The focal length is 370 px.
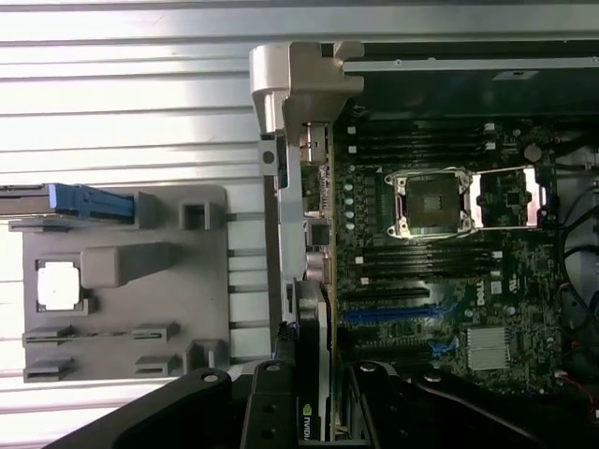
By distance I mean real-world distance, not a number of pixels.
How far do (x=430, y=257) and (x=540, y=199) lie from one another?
0.117 meters

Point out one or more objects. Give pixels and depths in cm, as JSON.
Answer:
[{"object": "grey fixture tray", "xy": [121, 313], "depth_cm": 39.9}, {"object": "hard drive", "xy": [89, 201], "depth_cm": 28.1}, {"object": "motherboard", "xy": [441, 282], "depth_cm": 39.7}, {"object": "CPU chip", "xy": [60, 285], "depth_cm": 38.0}, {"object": "gpu", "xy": [313, 346], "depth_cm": 13.8}]

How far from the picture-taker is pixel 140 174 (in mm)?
407

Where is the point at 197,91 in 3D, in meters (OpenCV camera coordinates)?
(-0.113, -0.154, 0.410)

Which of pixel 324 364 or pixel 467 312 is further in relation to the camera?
pixel 467 312

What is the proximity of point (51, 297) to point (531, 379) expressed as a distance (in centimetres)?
52.2

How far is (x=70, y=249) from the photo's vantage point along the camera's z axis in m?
0.395

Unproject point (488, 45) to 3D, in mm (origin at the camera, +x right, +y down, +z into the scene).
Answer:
(129, -125, 249)

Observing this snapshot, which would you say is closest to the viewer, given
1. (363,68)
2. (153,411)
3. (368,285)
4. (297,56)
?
(153,411)

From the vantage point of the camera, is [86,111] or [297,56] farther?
[86,111]

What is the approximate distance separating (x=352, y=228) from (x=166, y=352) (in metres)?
0.241

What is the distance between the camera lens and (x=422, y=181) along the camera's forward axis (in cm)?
39.6

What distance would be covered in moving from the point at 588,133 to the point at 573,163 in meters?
0.036

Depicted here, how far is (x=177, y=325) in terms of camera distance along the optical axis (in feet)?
1.319

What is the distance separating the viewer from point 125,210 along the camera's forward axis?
13.72 inches

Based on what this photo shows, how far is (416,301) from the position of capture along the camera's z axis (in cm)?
39.6

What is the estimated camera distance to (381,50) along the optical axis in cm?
24.5

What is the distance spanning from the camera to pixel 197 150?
40.9cm
